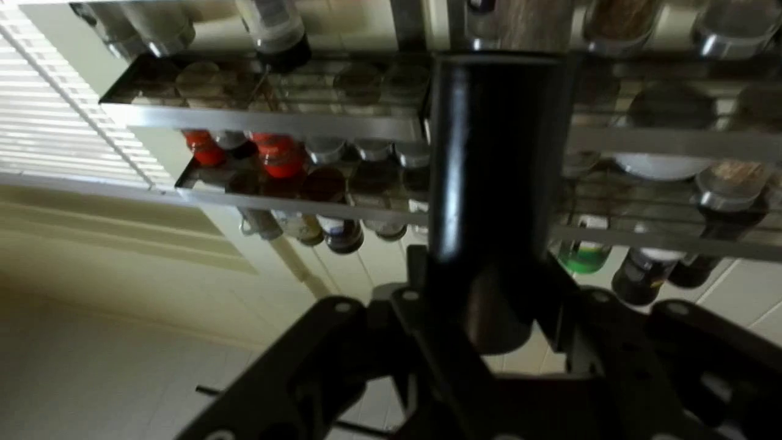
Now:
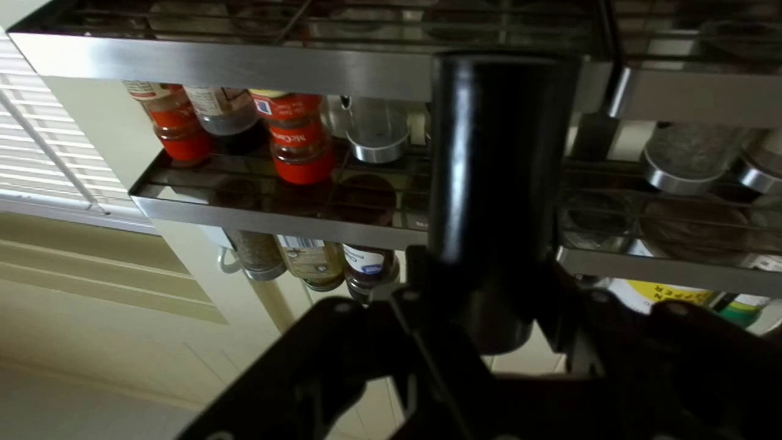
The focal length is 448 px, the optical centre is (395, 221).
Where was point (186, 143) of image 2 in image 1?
[207, 153]
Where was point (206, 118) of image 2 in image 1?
[217, 138]
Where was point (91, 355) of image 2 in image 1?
[159, 304]
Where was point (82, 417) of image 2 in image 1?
[157, 354]
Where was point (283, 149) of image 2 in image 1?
[267, 156]
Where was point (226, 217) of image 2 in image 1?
[238, 199]
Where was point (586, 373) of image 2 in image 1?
on the gripper
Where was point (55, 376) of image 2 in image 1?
[133, 323]
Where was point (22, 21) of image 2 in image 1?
[107, 93]
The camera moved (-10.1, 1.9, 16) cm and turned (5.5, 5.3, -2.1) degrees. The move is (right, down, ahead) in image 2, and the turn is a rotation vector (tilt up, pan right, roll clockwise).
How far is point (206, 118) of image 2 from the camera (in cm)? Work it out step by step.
Same point in image 1: (217, 138)
Lens distortion: small
Corrected for the turn = (217, 138) rotated by (-5.5, -5.3, 2.1) degrees = (172, 172)
Shift in y = 172 − 118 = 54 px
Pixels from centre = 172 − 221 = -49 px
Depth = (focal length × move down − pixels from centre × move ahead) ÷ shift = (448 × 1.9 − (-49) × 16) ÷ 54 = (851.2 − (-784)) ÷ 54 = 1635.2 ÷ 54 = 30.3 cm
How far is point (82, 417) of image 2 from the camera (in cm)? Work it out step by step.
Same point in image 1: (157, 354)
Lens distortion: small
Corrected for the turn = (157, 354) rotated by (-5.5, -5.3, 2.1) degrees = (85, 401)
Shift in y = 401 − 417 = -16 px
Pixels from centre = 401 − 221 = 180 px
Depth = (focal length × move down − pixels from centre × move ahead) ÷ shift = (448 × 1.9 − 180 × 16) ÷ (-16) = (851.2 − 2880) ÷ (-16) = -2028.8 ÷ (-16) = 126.8 cm
